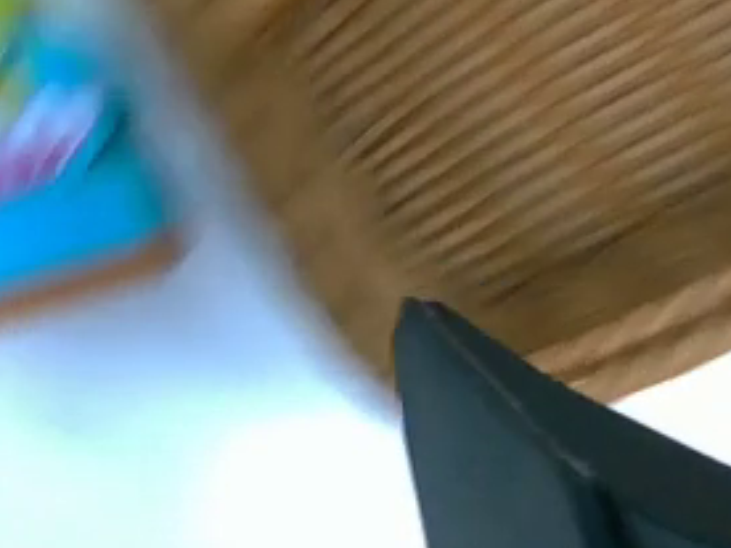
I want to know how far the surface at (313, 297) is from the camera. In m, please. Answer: I'd estimate 0.214 m.
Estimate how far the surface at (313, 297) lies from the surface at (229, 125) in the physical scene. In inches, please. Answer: About 1.5 in, straight-line.
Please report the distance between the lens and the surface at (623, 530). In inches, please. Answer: Looks like 3.1 in.
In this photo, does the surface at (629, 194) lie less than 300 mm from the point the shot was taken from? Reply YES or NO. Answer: YES
